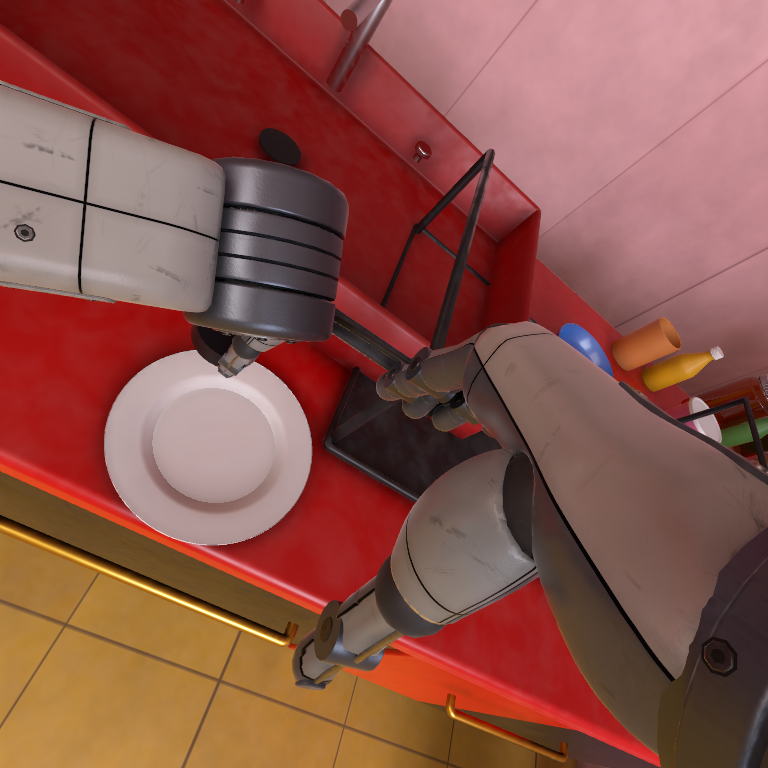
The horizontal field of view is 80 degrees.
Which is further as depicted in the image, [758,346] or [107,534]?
[758,346]

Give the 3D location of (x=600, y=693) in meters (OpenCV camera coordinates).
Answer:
(0.035, 0.050, 0.074)

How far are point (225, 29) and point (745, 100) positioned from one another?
1.244 meters

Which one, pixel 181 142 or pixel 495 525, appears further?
pixel 181 142

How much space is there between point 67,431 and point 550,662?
687 millimetres

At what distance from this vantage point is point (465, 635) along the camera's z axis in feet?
1.966

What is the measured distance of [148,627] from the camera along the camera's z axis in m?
1.156

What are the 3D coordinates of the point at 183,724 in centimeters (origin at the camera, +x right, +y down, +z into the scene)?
(-48.9, 83.1, 111.9)

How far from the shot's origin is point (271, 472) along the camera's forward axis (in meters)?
0.530

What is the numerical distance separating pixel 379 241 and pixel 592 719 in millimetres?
809

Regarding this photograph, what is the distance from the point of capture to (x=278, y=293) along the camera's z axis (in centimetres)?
15.7

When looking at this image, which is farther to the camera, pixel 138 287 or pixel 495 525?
pixel 138 287

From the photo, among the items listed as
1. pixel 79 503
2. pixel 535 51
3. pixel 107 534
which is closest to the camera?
pixel 79 503

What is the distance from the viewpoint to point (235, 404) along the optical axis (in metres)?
0.541

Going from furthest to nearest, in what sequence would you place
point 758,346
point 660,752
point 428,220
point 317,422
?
1. point 758,346
2. point 428,220
3. point 317,422
4. point 660,752

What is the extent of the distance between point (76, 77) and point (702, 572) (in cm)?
79.7

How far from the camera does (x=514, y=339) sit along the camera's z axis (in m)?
0.125

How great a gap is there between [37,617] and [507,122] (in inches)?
69.25

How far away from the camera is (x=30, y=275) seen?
12.0 centimetres

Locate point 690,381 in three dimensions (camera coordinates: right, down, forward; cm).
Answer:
(125.7, -1.0, 188.0)

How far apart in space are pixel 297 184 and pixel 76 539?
0.925 m

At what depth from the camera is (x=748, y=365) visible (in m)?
1.748

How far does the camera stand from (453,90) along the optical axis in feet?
4.308
